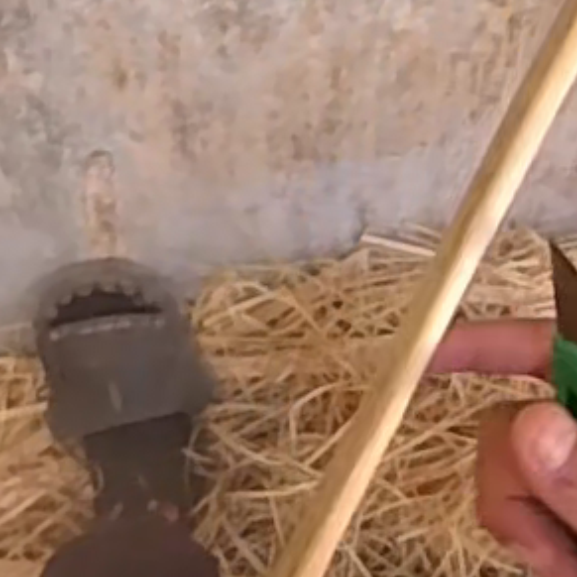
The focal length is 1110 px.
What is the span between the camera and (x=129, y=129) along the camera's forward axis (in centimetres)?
81.2

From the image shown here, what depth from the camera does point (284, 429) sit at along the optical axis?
3.120 ft

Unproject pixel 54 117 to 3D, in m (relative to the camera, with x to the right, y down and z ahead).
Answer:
(-0.166, -0.121, 0.780)

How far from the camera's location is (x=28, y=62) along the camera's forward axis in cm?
73.4

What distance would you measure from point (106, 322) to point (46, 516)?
0.784 ft

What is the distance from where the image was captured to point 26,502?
40.86 inches

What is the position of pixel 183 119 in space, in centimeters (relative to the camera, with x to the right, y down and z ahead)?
(-7.8, -12.5, 81.9)

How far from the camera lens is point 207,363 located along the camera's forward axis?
98.9cm

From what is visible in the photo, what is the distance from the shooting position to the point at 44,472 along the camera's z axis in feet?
3.40

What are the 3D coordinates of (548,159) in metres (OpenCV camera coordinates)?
(0.214, -0.107, 0.932)

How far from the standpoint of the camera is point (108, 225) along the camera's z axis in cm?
89.3

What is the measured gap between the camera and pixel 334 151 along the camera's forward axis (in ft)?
2.95

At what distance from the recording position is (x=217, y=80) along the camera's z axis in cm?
79.5

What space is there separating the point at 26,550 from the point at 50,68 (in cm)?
48.5

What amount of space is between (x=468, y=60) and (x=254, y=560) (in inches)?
18.12
